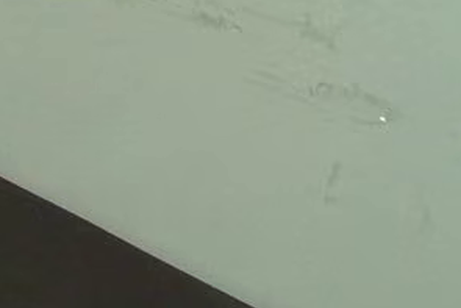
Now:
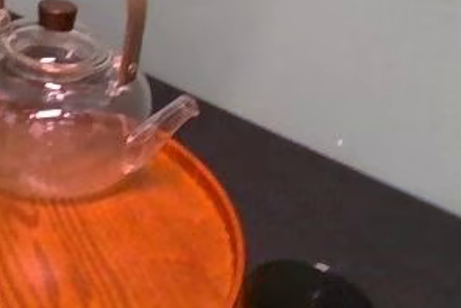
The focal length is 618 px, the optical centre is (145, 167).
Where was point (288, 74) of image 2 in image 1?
out of view
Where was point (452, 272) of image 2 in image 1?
[45, 283]
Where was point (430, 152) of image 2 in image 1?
[50, 145]
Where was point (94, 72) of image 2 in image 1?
out of view
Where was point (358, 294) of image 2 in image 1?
out of view
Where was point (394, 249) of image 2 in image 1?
out of view
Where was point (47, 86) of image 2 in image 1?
out of view
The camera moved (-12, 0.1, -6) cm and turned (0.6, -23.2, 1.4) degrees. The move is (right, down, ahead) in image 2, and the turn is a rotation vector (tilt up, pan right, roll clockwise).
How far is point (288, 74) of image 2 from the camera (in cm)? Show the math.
In image 1: out of view, so can't triangulate
Depth: about 55.9 cm
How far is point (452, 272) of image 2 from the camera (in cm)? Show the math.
In image 1: (45, 283)
Lens distortion: small
Corrected for the turn = (45, 283) rotated by (-0.6, 23.2, -1.4) degrees = (302, 291)
Parallax in x = 302 - 452 = -150 px
Pixels from centre = 302 - 145 = 157 px
Depth = (focal length * move right - pixels from centre * move ahead) / parallax = (618 * (-12) - 157 * (-6)) / (-150) = (-7416 - (-942)) / (-150) = -6474 / (-150) = 43.2 cm
